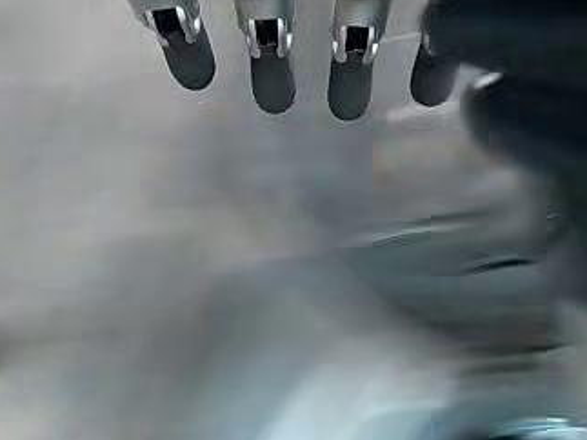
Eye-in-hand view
If I'm looking through this camera, how far away is the spot at (x=8, y=230) (mm)? Roughly is fine.
approx. 540 mm

depth of the spot at (x=164, y=188)
[mm] Roughly is fine.
approx. 627 mm

From the camera's point of view, is the spot at (x=140, y=371) more than 300 mm away?
yes

If you measured from the camera, would the spot at (x=20, y=430) or the spot at (x=573, y=128) be closer?
the spot at (x=573, y=128)

How far off is the spot at (x=513, y=80) from whoever took this picture (mm)? Roughly is fine.
approx. 75 mm

Estimate the true distance between the spot at (x=140, y=371) and the spot at (x=513, y=80). [mm] Roughly is fine.
approx. 580 mm

